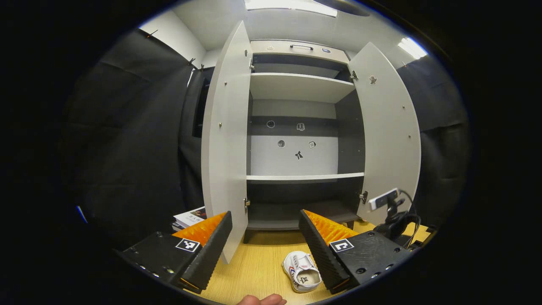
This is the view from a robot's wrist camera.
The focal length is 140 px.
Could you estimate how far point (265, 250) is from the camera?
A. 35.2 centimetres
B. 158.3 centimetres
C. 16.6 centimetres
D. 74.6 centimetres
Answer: A
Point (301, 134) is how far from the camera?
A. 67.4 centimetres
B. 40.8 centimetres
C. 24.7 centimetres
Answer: A
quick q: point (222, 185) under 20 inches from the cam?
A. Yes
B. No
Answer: A
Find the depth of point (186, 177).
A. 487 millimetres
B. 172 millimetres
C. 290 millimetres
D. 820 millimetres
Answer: D
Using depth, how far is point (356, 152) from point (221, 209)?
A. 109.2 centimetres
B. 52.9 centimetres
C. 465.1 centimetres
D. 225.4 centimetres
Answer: B
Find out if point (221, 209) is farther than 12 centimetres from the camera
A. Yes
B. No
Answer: A
